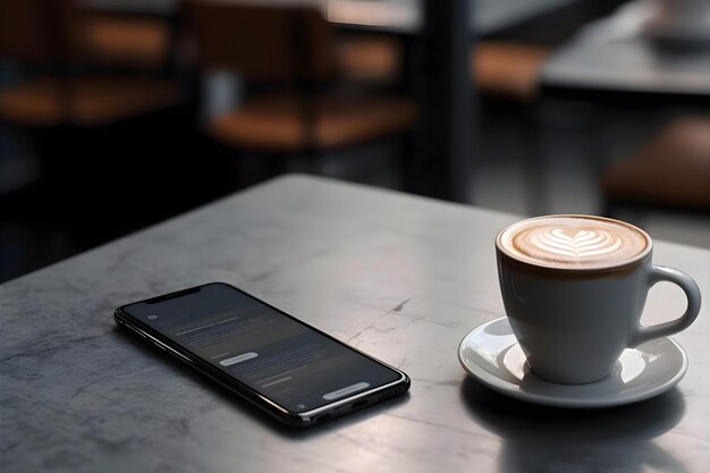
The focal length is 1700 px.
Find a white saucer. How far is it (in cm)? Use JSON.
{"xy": [524, 385], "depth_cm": 93.0}
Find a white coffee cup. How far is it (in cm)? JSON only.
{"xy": [582, 293], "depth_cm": 90.1}
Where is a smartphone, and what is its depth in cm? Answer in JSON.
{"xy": [263, 353], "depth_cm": 97.5}
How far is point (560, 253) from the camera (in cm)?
92.3
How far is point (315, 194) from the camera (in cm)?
127.7
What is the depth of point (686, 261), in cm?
110.9
